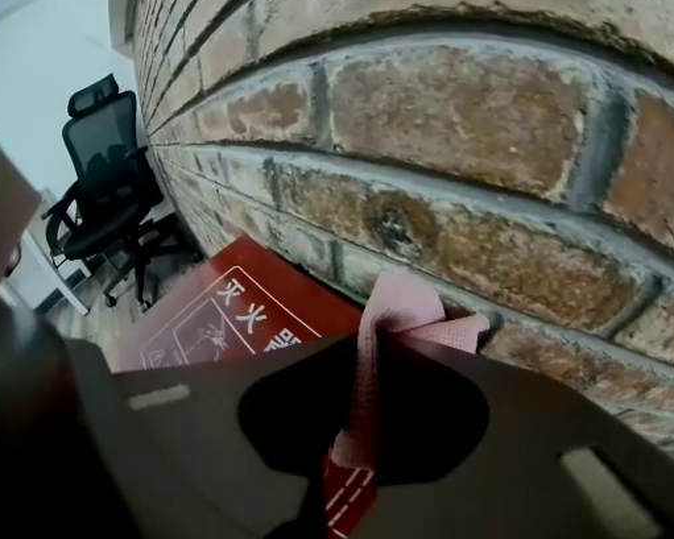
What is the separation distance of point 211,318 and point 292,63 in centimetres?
19.0

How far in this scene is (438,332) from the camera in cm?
11.0

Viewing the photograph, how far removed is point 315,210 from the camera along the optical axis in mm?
140

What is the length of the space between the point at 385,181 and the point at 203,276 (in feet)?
0.655

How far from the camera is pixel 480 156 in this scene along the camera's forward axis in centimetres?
5.3

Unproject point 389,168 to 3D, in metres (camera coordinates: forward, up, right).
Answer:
(0.082, 0.047, 0.024)

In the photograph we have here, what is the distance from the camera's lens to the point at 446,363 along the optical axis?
6.2cm

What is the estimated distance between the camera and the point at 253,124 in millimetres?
128

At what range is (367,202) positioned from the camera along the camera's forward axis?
0.341 ft

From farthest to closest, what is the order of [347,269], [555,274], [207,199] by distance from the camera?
[207,199], [347,269], [555,274]

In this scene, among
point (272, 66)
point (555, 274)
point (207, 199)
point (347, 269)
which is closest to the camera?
point (555, 274)

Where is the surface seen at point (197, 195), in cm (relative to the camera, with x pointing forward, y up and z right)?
(41.6, 16.1, -33.8)

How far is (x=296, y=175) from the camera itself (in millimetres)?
131

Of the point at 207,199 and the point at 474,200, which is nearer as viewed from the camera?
the point at 474,200

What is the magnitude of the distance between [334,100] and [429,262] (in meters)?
0.099

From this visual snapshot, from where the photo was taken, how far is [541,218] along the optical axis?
0.050 meters

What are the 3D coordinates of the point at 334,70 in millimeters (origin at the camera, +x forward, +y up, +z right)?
(66, 91, -5)

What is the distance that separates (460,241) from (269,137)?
0.471ft

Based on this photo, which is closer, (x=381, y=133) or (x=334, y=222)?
(x=381, y=133)

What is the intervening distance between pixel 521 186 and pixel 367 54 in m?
0.082

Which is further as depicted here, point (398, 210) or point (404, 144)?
point (398, 210)

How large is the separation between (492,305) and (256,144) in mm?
201

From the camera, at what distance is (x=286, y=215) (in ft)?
0.568
